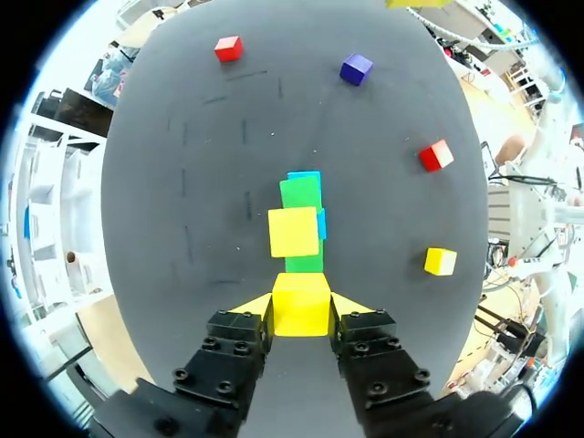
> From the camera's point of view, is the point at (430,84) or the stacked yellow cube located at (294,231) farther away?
the point at (430,84)
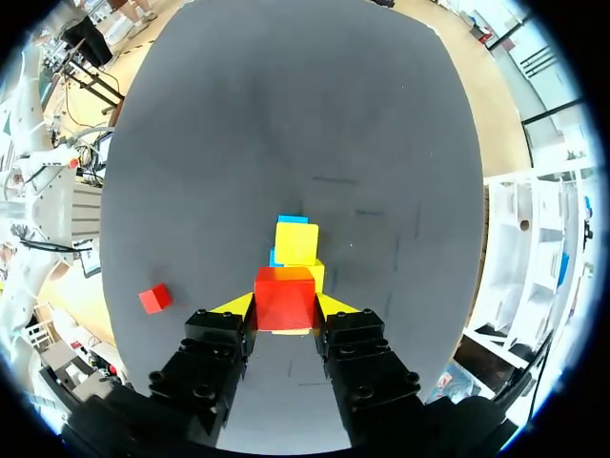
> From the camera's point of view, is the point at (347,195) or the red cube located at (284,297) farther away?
the point at (347,195)
